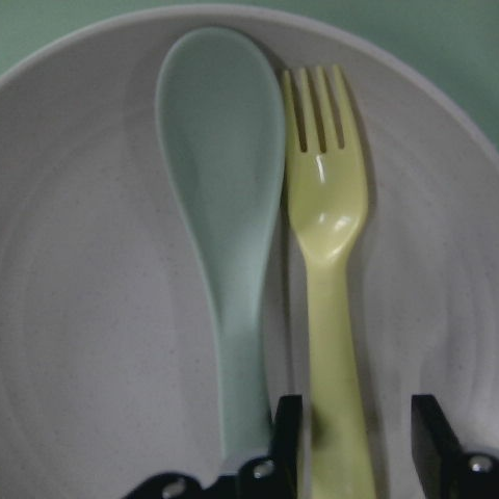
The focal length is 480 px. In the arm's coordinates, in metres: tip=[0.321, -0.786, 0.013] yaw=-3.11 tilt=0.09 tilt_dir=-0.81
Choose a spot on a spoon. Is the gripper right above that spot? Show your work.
Spoon: pixel (219, 108)
Where the gripper would land: (356, 424)
Gap right in the image ≈ -0.040 m
Gap up in the image ≈ 0.102 m
Image right, in the arm's axes = (cos(yaw), sin(yaw)) = (cos(-3.11), sin(-3.11)) = (-1.000, -0.032)
Image up, in the arm's axes = (-sin(yaw), cos(yaw)) = (0.032, -1.000)
Move = gap right · image right + gap up · image up = -0.040 · (-1.000, -0.032) + 0.102 · (0.032, -1.000) = (0.043, -0.101) m
Goal = tip + move = (0.321, -0.786) + (0.043, -0.101) = (0.364, -0.887) m
Distance to move = √(0.043² + (-0.101)²) = 0.110 m
Lined up (within 0.02 m)? 0.110 ≥ 0.02, so no
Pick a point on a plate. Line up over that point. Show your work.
Plate: pixel (102, 369)
Where the gripper would land: (356, 424)
Gap right in the image ≈ -0.087 m
Gap up in the image ≈ 0.019 m
Image right, in the arm's axes = (cos(yaw), sin(yaw)) = (cos(-3.11), sin(-3.11)) = (-1.000, -0.032)
Image up, in the arm's axes = (-sin(yaw), cos(yaw)) = (0.032, -1.000)
Move = gap right · image right + gap up · image up = -0.087 · (-1.000, -0.032) + 0.019 · (0.032, -1.000) = (0.088, -0.016) m
Goal = tip + move = (0.321, -0.786) + (0.088, -0.016) = (0.409, -0.802) m
Distance to move = √(0.088² + (-0.016)²) = 0.089 m
Lined up before the move (within 0.02 m)? 0.089 ≥ 0.02, so no
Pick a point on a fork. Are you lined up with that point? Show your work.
Fork: pixel (325, 176)
Where the gripper would land: (356, 424)
Gap right in the image ≈ -0.007 m
Gap up in the image ≈ 0.081 m
Image right, in the arm's axes = (cos(yaw), sin(yaw)) = (cos(-3.11), sin(-3.11)) = (-1.000, -0.032)
Image up, in the arm's axes = (-sin(yaw), cos(yaw)) = (0.032, -1.000)
Move = gap right · image right + gap up · image up = -0.007 · (-1.000, -0.032) + 0.081 · (0.032, -1.000) = (0.010, -0.081) m
Goal = tip + move = (0.321, -0.786) + (0.010, -0.081) = (0.331, -0.867) m
Distance to move = √(0.010² + (-0.081)²) = 0.082 m
Lined up (within 0.02 m)? 0.082 ≥ 0.02, so no
